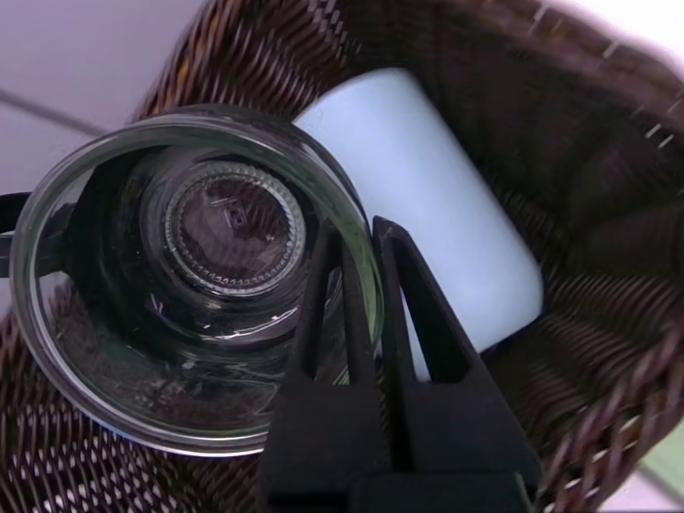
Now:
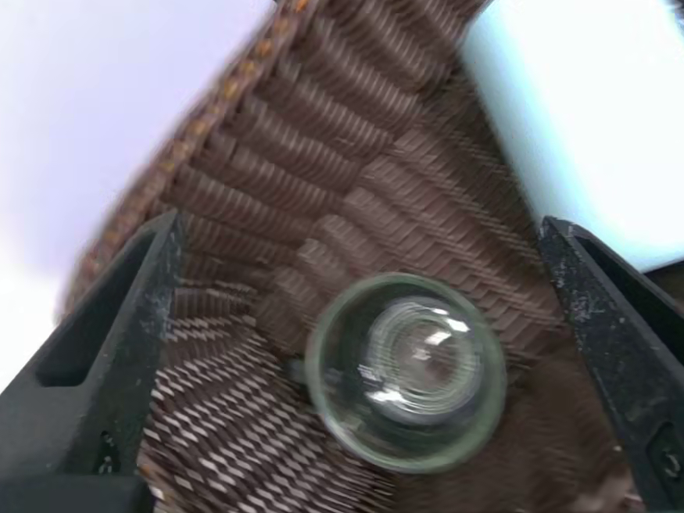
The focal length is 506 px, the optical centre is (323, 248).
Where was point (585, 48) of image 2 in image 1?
[401, 166]
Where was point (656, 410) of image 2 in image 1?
on the gripper
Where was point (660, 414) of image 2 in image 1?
on the gripper
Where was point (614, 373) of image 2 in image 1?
on the gripper
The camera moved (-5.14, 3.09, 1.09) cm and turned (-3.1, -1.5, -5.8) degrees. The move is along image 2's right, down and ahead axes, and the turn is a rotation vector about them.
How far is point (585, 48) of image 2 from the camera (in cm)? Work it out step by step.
Same point in image 1: (401, 166)
Lens distortion: small
Without the rotation = (401, 166) rotated by (3.1, 1.5, 5.8) degrees = (425, 146)
Parallax in x = 425 − 585 = -160 px
Pixels from centre = 425 − 323 = 102 px
Depth = (focal length × move right − pixels from centre × move ahead) ÷ parallax = (506 × (-5.14) − 102 × 1.09) ÷ (-160) = (-2600.84 − 111.18) ÷ (-160) = -2712.02 ÷ (-160) = 17.0 cm
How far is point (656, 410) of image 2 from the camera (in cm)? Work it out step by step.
Same point in image 1: it moves with the camera, so can't triangulate
Estimated depth ≈ 8.2 cm
